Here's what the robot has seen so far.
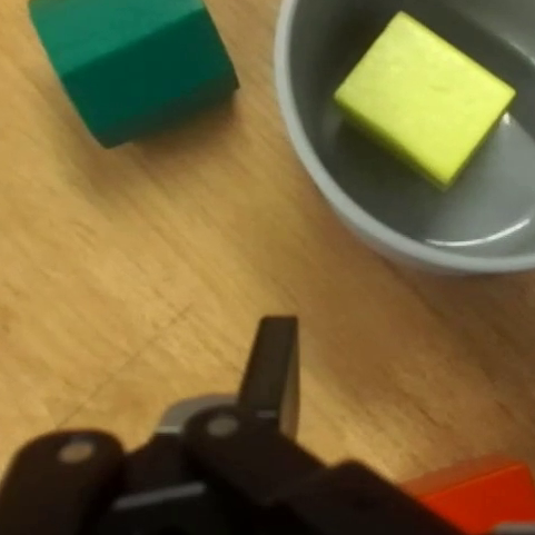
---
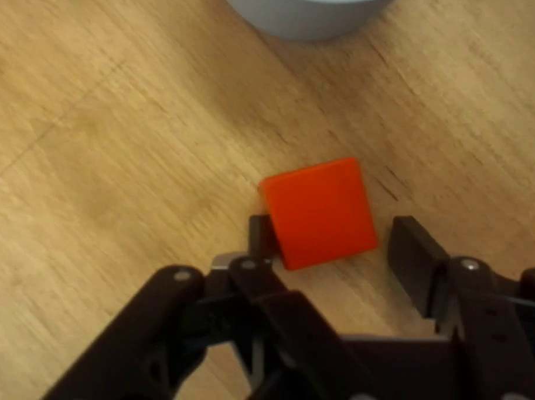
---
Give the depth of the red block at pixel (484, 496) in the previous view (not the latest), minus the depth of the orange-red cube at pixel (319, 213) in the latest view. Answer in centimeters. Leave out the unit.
3.4
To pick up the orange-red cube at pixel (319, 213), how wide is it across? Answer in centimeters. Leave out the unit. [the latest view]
3.4
